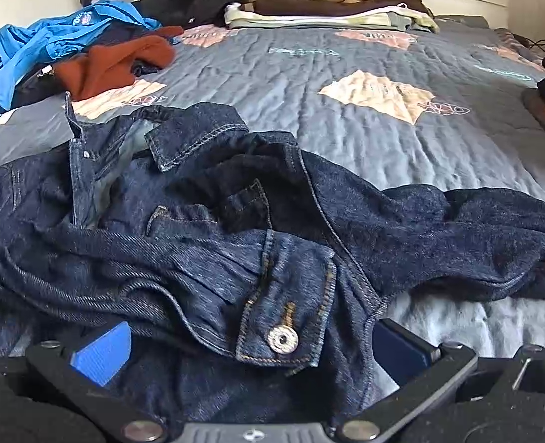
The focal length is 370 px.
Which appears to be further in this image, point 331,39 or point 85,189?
point 331,39

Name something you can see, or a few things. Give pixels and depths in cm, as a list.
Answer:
- bed [356, 132]: 50.1 cm
- metal button [280, 339]: 20.1 cm

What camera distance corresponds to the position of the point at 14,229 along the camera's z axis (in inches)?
9.53

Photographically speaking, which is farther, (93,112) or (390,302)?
(93,112)

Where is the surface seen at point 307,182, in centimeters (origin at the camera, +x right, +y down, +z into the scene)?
(2.9, -3.2, 30.1)

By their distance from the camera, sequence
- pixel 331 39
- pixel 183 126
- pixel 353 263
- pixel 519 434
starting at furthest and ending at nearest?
pixel 331 39
pixel 183 126
pixel 353 263
pixel 519 434

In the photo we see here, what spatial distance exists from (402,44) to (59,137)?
2.904 ft

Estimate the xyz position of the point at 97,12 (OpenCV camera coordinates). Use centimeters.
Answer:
(-48.4, -59.9, 85.0)

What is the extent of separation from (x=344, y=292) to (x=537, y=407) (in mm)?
193

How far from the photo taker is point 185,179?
14.95 inches

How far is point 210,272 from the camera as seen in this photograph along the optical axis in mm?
212

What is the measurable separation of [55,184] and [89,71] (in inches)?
16.37

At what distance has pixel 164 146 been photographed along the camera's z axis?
1.297 feet

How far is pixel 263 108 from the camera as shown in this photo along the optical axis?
1.883 feet

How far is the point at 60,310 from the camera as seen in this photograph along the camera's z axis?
0.205 m

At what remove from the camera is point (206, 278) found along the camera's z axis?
0.689ft

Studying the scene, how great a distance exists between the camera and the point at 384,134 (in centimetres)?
49.3

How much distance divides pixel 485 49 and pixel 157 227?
3.822 feet
